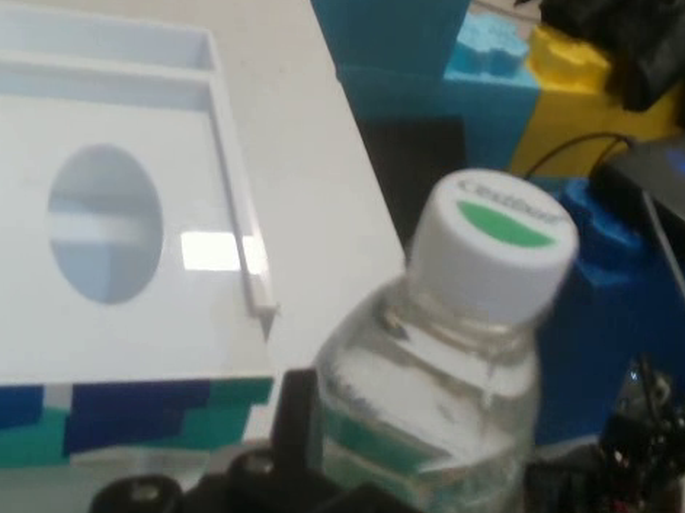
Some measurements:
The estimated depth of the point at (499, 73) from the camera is 122.1cm.
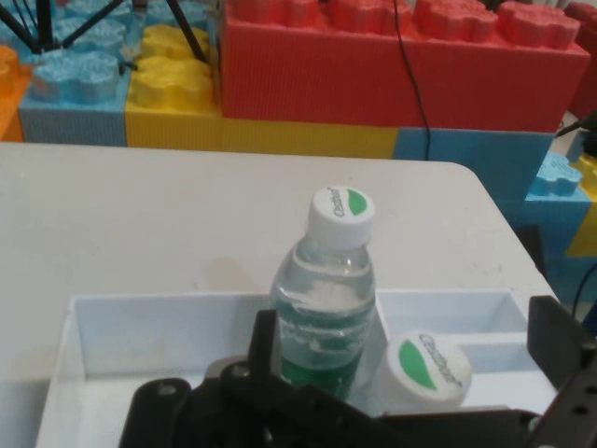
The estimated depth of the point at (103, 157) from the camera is 61.1cm.
